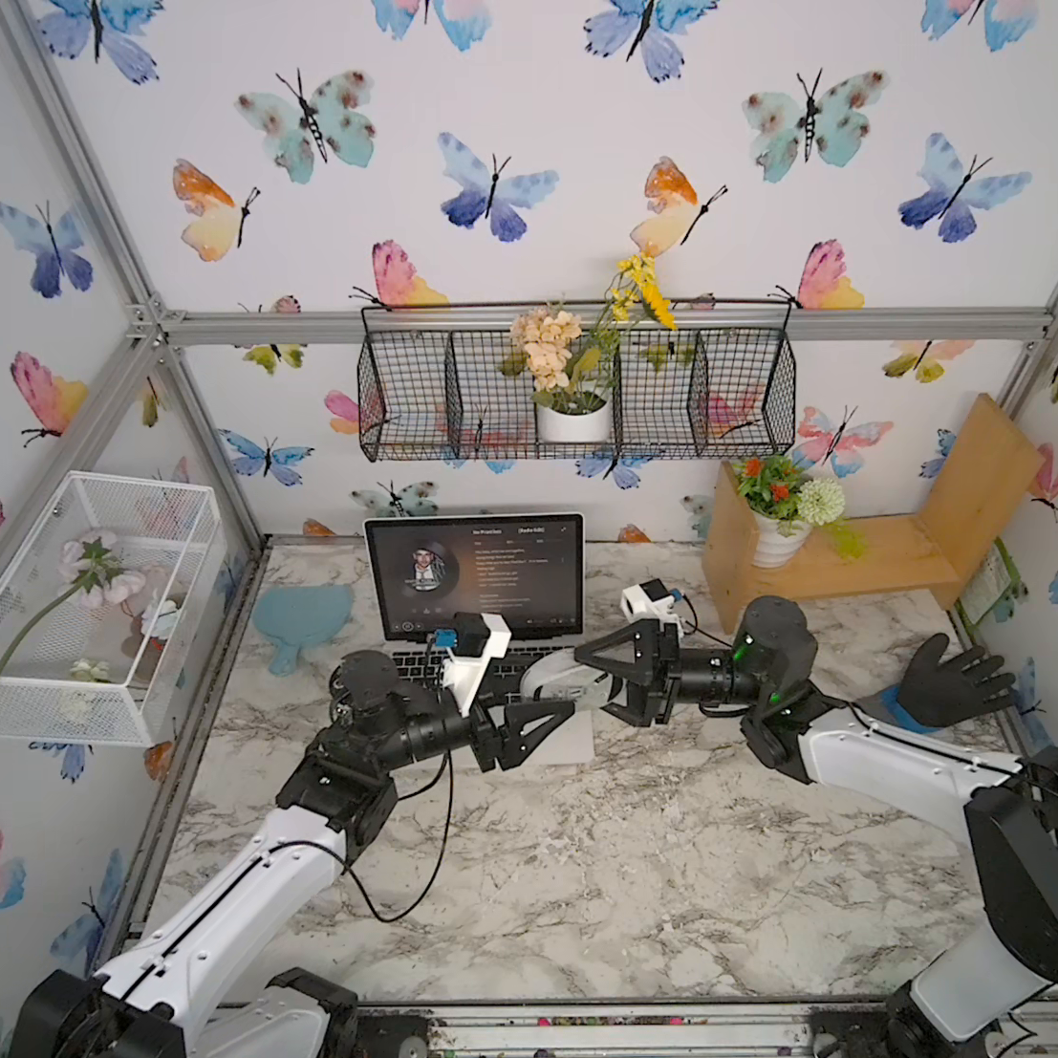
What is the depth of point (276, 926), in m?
0.513
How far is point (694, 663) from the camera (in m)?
0.710
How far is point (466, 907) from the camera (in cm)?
85.3
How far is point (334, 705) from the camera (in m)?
0.576
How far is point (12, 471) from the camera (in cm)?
75.2
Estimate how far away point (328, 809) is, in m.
0.584
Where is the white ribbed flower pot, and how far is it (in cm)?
(770, 550), 105.5 cm
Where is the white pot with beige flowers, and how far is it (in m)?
(569, 366), 0.849 m
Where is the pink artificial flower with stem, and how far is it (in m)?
(91, 571), 0.724 m
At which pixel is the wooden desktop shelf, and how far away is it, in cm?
(831, 562), 109.4 cm
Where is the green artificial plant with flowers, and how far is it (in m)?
(778, 486), 0.976 m
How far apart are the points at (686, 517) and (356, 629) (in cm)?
56.8
